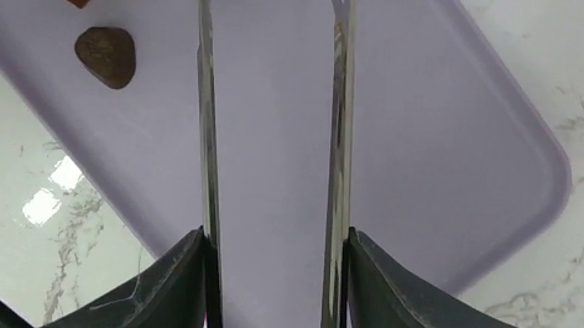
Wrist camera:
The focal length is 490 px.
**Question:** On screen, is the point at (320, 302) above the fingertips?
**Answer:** No

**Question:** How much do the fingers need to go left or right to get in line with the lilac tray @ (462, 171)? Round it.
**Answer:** Right 11 cm

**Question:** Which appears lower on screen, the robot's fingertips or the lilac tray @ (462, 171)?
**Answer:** The robot's fingertips

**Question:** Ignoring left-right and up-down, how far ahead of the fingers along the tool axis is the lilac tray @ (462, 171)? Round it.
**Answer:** Around 10 cm

